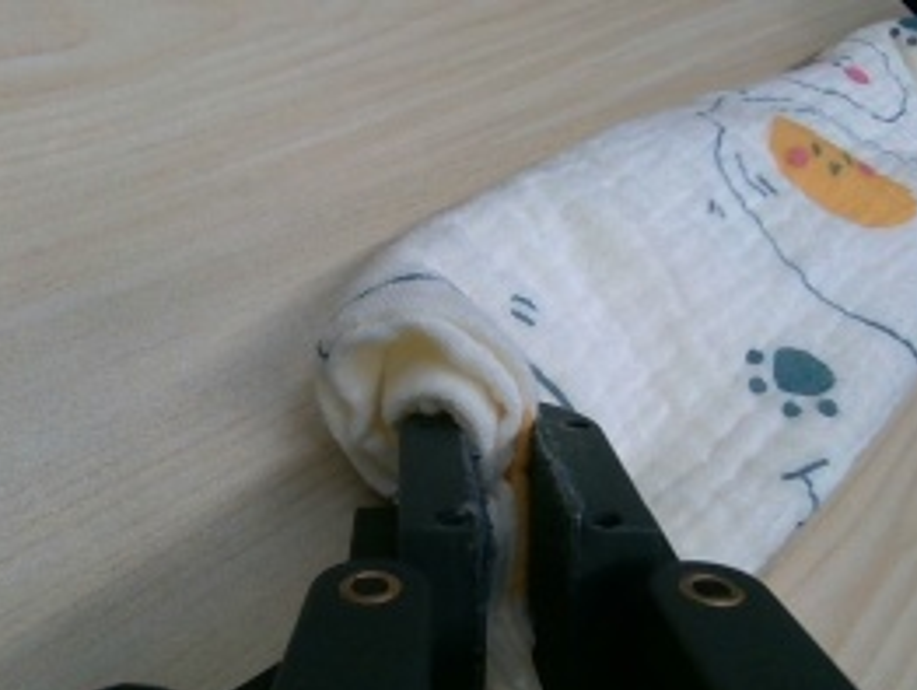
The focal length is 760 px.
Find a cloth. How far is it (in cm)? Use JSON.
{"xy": [708, 281], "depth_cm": 16.8}
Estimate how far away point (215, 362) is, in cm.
11.4
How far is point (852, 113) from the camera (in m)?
0.23
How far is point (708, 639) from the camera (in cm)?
6.5
